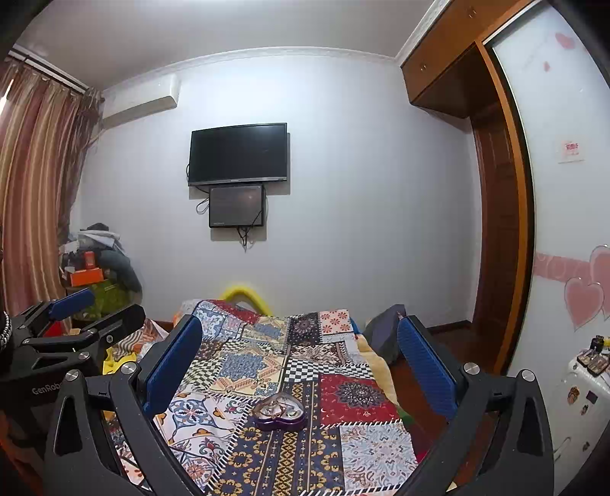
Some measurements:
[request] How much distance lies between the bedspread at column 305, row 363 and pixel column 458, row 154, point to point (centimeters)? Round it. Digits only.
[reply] 213
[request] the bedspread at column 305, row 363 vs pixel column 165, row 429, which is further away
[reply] bedspread at column 305, row 363
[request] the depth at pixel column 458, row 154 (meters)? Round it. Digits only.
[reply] 1.63
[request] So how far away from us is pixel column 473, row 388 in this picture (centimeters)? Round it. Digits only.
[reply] 6
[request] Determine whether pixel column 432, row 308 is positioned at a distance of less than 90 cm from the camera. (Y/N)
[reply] N
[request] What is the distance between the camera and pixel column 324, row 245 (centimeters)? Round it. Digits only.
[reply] 167
